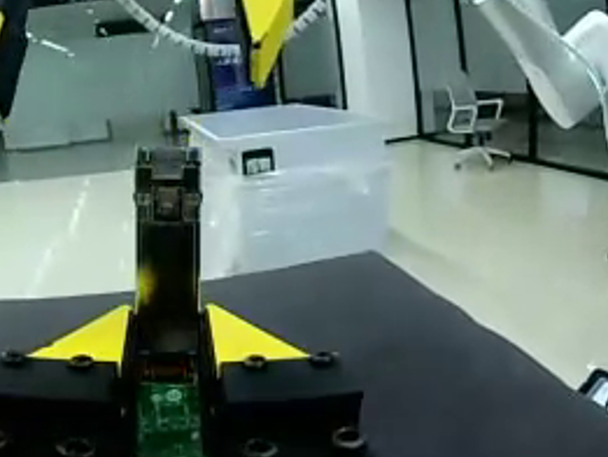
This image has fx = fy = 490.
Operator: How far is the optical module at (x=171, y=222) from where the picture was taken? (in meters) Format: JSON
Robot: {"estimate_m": 0.117}
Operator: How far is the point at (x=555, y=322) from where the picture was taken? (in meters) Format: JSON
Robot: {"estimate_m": 1.955}
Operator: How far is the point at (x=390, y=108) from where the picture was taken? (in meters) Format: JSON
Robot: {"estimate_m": 5.471}
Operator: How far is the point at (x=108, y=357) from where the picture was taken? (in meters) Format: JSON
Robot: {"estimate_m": 0.093}
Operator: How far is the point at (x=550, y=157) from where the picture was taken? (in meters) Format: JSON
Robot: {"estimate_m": 4.542}
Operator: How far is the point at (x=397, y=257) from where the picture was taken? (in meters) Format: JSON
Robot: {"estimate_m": 2.867}
